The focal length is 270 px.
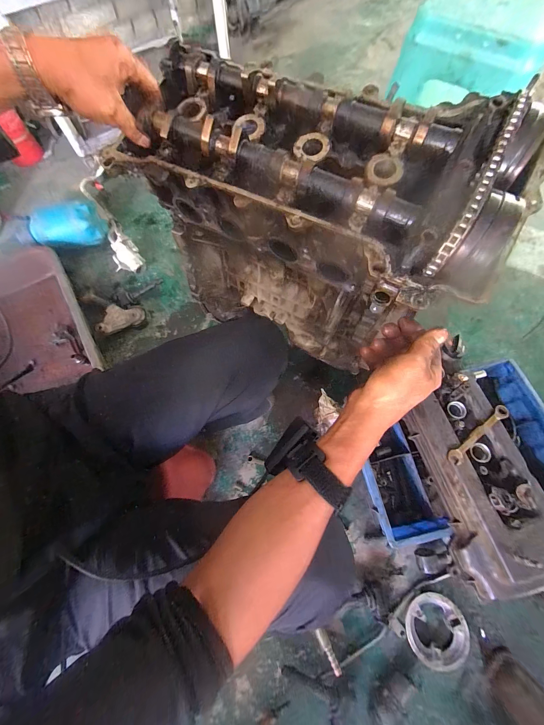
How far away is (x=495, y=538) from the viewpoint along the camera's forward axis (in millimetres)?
456

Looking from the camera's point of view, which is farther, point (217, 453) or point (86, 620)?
point (217, 453)

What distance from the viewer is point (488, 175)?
225mm

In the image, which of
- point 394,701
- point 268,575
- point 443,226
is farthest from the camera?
point 394,701

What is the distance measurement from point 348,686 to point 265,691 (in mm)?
162

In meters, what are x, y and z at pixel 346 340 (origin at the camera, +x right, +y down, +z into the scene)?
(0.158, -0.046, 0.571)

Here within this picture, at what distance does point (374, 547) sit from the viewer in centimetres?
60.6

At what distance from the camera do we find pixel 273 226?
35.9cm

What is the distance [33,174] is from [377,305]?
1.476m

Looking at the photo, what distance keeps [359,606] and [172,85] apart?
3.130 ft

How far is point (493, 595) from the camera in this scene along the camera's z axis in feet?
1.464

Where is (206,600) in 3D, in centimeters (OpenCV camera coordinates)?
(-5.1, 18.4, 20.7)

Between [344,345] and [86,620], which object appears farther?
[344,345]

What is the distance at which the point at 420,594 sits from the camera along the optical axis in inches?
21.65

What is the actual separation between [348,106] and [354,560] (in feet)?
2.631

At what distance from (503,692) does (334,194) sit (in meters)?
0.867

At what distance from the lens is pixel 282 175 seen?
11.52 inches

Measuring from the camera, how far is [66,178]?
1.093 m

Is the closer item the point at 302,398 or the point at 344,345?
the point at 344,345

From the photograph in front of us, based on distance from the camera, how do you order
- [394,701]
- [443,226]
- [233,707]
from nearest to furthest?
1. [443,226]
2. [394,701]
3. [233,707]

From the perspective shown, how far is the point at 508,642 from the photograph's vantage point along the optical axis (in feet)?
1.736

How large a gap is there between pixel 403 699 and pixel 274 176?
2.810 ft

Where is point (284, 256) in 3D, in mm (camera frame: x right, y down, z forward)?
(18, -153, 385)
